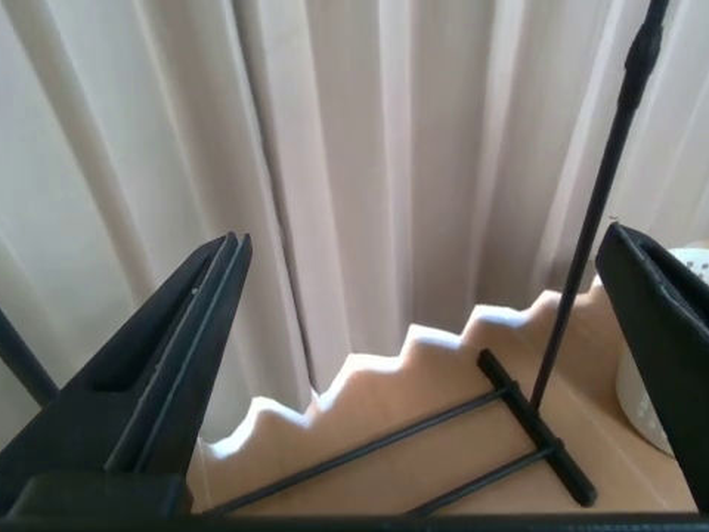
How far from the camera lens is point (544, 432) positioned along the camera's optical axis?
1.042m

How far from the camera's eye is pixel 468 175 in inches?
37.23

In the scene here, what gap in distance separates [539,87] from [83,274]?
0.857m

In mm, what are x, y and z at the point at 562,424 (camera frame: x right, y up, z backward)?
(478, -367, -1084)

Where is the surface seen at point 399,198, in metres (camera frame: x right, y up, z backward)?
(0.086, 0.129, -0.923)

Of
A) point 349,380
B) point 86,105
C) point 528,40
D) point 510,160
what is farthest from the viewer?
point 349,380

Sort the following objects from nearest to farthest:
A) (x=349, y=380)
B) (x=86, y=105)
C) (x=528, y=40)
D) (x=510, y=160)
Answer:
(x=86, y=105) < (x=528, y=40) < (x=510, y=160) < (x=349, y=380)

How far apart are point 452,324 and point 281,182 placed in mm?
660

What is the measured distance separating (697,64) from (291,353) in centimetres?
107.2

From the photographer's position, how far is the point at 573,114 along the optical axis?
3.138 feet

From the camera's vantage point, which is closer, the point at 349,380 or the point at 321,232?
the point at 321,232

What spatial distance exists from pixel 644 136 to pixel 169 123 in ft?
3.358

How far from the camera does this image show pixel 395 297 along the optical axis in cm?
105.3

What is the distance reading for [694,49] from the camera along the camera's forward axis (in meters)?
0.969

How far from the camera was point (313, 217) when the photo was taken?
85.9 centimetres

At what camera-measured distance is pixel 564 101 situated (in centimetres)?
93.9

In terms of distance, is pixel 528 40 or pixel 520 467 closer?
pixel 528 40

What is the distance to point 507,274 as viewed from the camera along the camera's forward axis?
1238 millimetres

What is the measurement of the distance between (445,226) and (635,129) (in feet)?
1.631

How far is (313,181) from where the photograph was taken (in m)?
0.818

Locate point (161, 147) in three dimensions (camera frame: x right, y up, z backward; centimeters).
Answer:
(-27.6, 17.1, -71.2)

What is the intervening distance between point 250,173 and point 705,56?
99.9 centimetres

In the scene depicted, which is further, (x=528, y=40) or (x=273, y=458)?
(x=273, y=458)
